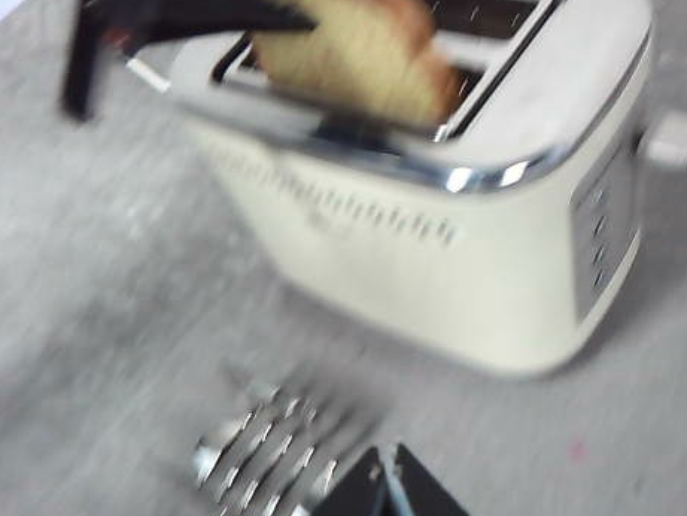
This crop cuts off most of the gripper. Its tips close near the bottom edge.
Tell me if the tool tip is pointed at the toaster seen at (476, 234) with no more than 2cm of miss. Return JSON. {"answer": false}
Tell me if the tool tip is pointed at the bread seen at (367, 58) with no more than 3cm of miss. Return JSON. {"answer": false}
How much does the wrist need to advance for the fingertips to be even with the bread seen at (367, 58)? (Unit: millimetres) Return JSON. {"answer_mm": 212}
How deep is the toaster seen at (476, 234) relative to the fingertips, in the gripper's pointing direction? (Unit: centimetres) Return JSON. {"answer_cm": 19.7}
